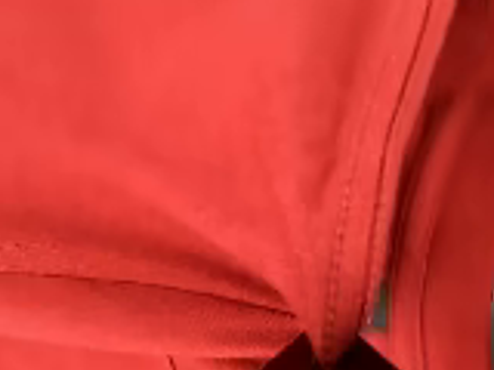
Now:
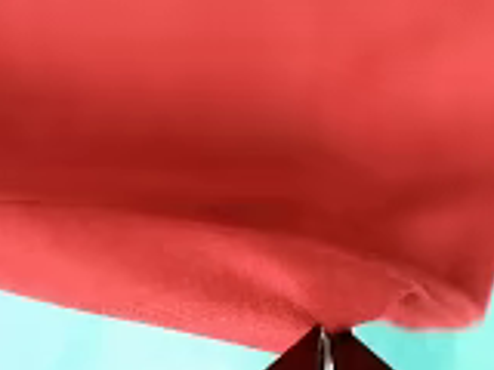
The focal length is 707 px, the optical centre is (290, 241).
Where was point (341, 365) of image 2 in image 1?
on the gripper
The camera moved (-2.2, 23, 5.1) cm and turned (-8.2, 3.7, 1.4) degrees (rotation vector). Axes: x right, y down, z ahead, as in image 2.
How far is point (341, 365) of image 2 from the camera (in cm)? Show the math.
Same point in image 1: it moves with the camera, so can't triangulate
Depth by eye ≈ 14.6 cm
